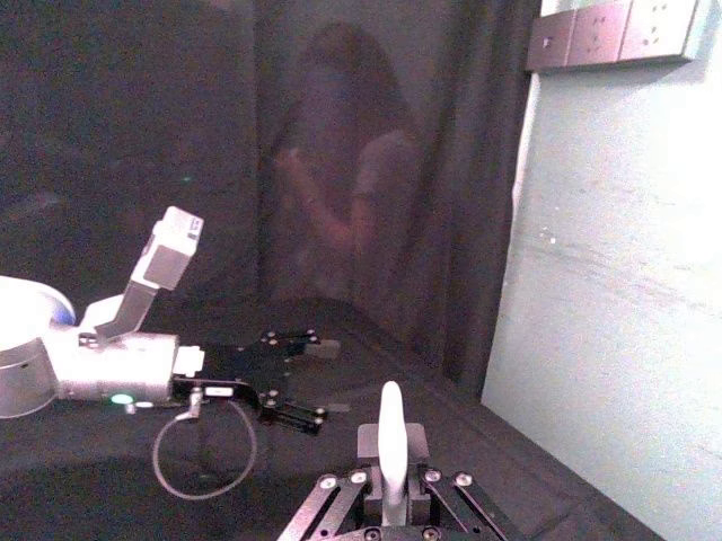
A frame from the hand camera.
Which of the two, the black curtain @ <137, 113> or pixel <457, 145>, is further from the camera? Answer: pixel <457, 145>
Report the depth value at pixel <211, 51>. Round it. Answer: 68cm
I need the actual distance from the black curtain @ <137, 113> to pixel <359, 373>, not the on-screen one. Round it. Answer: 52cm
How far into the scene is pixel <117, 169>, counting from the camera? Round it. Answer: 70cm
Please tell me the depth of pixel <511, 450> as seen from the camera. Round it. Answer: 51cm
